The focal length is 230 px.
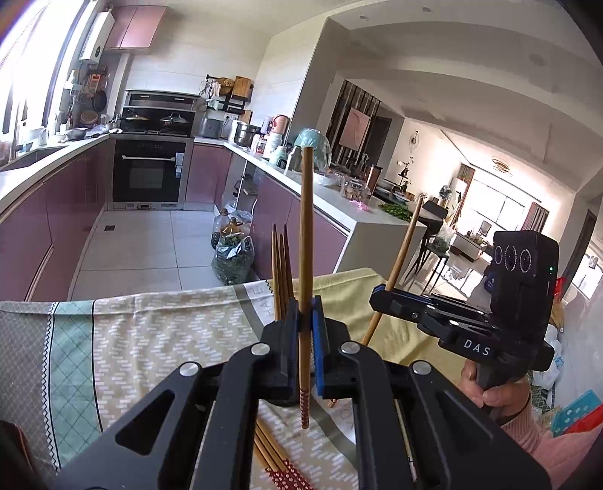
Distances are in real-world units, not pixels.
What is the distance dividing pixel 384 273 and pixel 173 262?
4.643 feet

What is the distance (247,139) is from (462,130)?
373.8 centimetres

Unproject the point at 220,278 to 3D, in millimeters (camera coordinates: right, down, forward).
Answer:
(-557, 233, 1488)

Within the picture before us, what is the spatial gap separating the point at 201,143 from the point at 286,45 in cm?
138.7

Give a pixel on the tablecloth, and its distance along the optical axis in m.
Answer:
[151, 339], 0.267 m

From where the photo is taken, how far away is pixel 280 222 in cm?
123.9

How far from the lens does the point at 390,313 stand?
0.555ft

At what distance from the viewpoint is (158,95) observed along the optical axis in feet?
5.821

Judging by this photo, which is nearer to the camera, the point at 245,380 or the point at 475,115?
the point at 245,380

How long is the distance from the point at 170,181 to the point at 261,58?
6.231 ft

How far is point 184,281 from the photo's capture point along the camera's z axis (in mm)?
1387

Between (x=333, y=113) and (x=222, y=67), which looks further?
(x=333, y=113)

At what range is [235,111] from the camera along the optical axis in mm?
2414

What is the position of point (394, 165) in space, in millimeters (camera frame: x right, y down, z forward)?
(1906, -1642, 4381)

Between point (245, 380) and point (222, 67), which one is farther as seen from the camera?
point (222, 67)

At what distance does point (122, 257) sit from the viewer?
132.6 centimetres

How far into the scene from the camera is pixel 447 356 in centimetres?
40.2

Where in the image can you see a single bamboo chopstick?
(305, 264)

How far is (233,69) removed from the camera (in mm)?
2114
